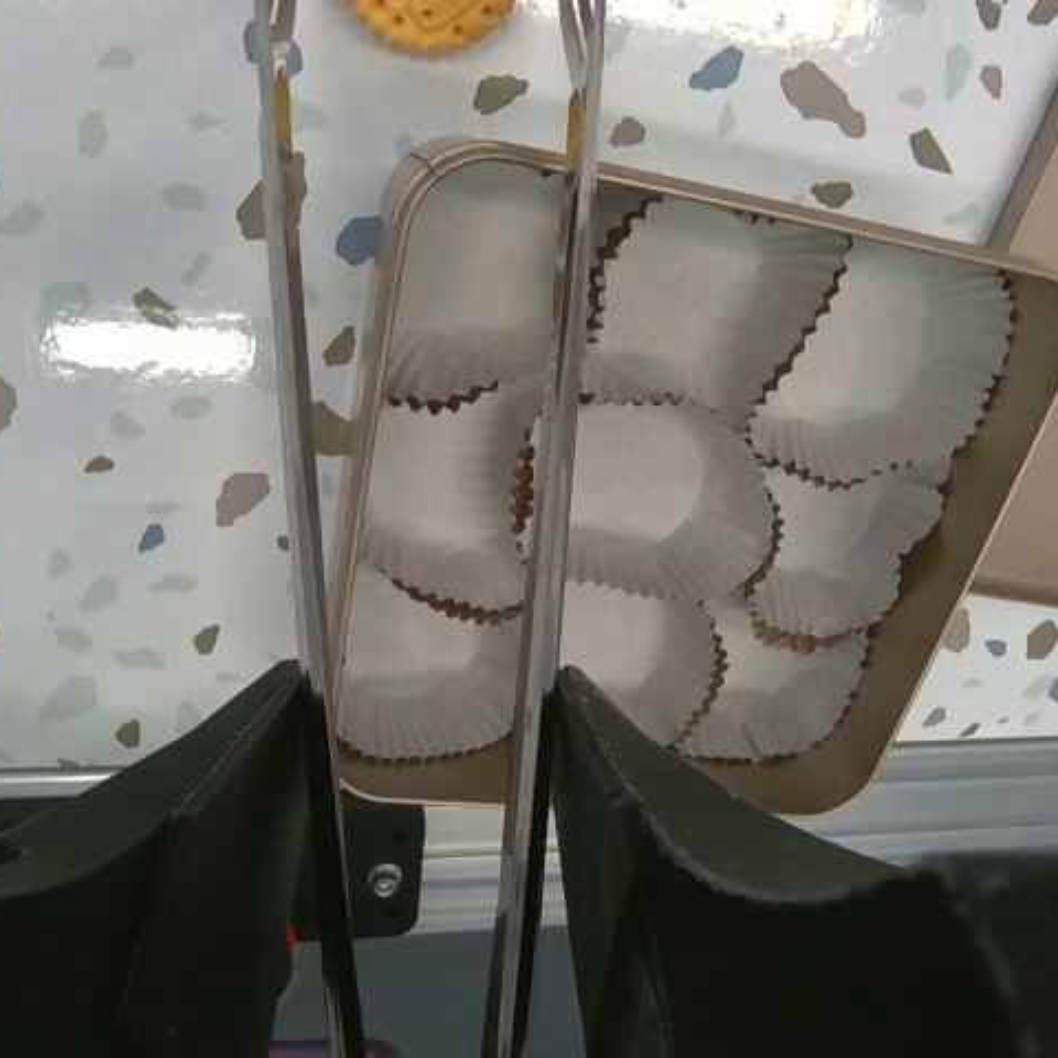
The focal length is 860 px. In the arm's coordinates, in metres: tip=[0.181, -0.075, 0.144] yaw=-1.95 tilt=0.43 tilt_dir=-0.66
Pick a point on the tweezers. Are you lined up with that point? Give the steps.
Tweezers: at (583, 56)
Where the gripper would land: (391, 439)
Error right in the image ≈ 0.053 m
Error up in the image ≈ 0.106 m
Image right, in the arm's axes = (cos(yaw), sin(yaw)) = (cos(-1.95), sin(-1.95)) = (-0.370, -0.929)
Image up, in the arm's axes = (-sin(yaw), cos(yaw)) = (0.929, -0.370)
Move = error right * image right + error up * image up = 0.053 * (-0.370, -0.929) + 0.106 * (0.929, -0.370) = (0.079, -0.088) m
Goal = tip + move = (0.181, -0.075) + (0.079, -0.088) = (0.260, -0.163) m
Distance to move = sqrt(0.079^2 + (-0.088)^2) = 0.118 m
Lined up (within 0.02 m)? 0.118 >= 0.02, so no
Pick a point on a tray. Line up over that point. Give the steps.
Tray: at (818, 781)
Where the gripper would land: (391, 439)
Error right in the image ≈ 0.143 m
Error up in the image ≈ -0.116 m
Image right, in the arm's axes = (cos(yaw), sin(yaw)) = (cos(-1.95), sin(-1.95)) = (-0.370, -0.929)
Image up, in the arm's axes = (-sin(yaw), cos(yaw)) = (0.929, -0.370)
Move = error right * image right + error up * image up = 0.143 * (-0.370, -0.929) + (-0.116) * (0.929, -0.370) = (-0.161, -0.090) m
Goal = tip + move = (0.181, -0.075) + (-0.161, -0.090) = (0.020, -0.165) m
Distance to move = sqrt((-0.161)^2 + (-0.090)^2) = 0.184 m
Lined up to begin with (within 0.02 m)? 0.184 >= 0.02, so no
